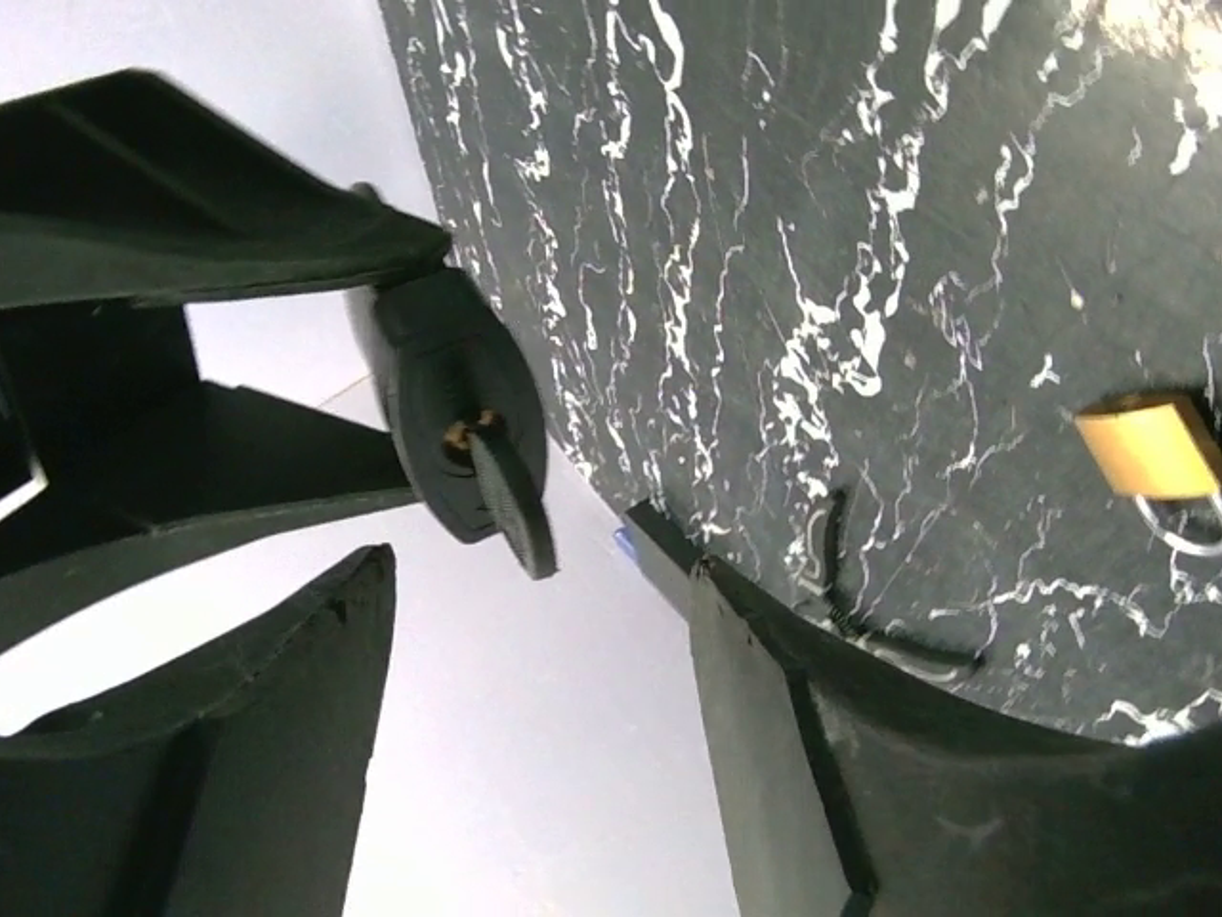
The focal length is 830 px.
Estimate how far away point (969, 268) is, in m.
0.29
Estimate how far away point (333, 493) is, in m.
0.19
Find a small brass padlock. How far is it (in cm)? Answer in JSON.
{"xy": [1158, 453], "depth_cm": 24.9}
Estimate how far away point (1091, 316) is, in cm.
25.9
